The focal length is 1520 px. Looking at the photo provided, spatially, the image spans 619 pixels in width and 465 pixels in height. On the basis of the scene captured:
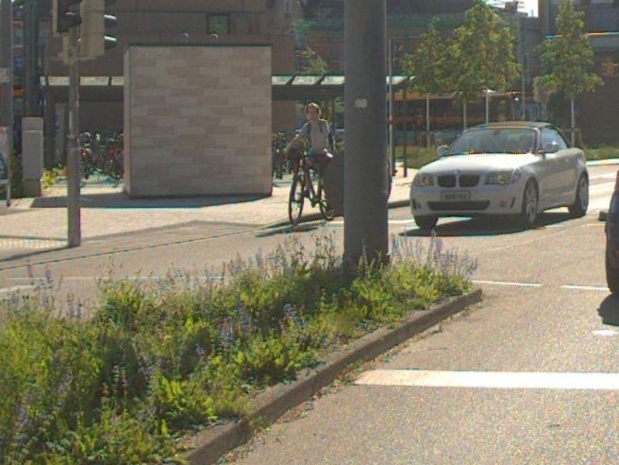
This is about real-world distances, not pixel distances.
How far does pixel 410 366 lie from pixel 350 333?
60 centimetres

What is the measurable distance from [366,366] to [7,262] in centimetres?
988

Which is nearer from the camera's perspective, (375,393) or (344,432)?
(344,432)

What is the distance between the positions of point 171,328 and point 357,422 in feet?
6.01

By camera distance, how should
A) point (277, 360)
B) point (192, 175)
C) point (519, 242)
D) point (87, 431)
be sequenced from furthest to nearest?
point (192, 175), point (519, 242), point (277, 360), point (87, 431)

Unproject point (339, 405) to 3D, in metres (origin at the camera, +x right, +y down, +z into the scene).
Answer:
(0.16, 0.86, 8.18)

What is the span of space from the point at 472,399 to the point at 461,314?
10.8ft

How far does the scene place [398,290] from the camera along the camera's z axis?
445 inches

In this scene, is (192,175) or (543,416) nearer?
(543,416)

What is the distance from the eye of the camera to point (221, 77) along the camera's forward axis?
1191 inches

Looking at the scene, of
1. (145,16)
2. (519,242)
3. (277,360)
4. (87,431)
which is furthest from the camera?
(145,16)

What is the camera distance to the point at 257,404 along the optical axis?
24.6 ft

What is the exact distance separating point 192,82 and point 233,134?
1.25 metres

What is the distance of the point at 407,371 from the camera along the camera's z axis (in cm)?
916

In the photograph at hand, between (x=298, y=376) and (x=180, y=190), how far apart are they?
22.0m

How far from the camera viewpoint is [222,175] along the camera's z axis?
3039cm

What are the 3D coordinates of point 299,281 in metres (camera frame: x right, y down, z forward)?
(-0.06, 0.32, 10.74)

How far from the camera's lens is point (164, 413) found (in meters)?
7.23

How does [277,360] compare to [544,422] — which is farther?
[277,360]

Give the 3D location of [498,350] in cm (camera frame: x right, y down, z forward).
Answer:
(122, 73, 990)

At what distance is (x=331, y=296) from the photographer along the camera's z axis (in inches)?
421

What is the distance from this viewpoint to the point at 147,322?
913cm

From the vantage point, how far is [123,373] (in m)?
7.76
